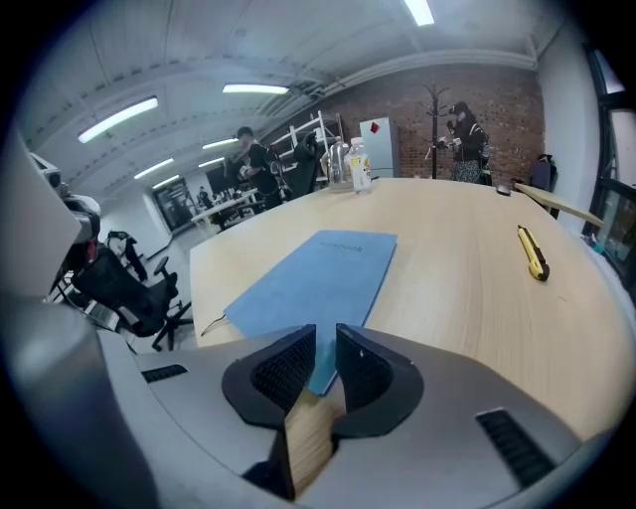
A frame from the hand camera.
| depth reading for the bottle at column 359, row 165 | 45.3 cm |
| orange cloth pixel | no orange cloth visible |
